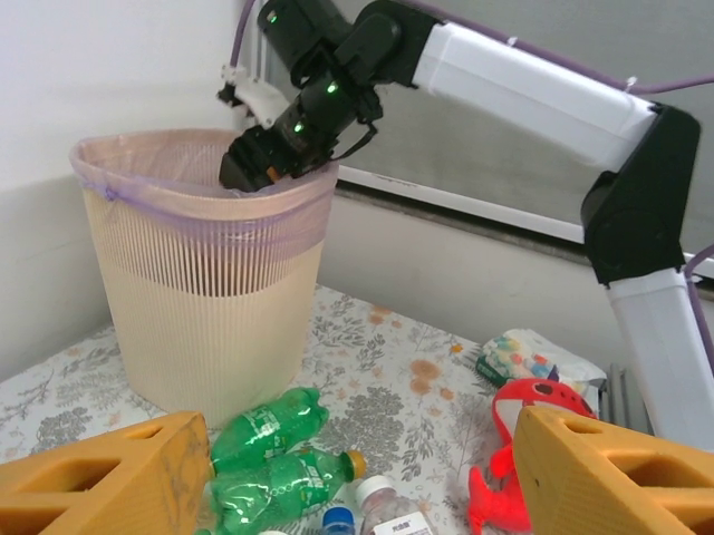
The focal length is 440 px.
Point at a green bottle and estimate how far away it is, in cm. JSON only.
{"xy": [266, 496], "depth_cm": 40.4}
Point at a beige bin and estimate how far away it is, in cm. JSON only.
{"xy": [209, 266], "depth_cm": 41.1}
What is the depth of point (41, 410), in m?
0.52
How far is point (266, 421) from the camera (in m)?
0.47
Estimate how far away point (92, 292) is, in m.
0.69
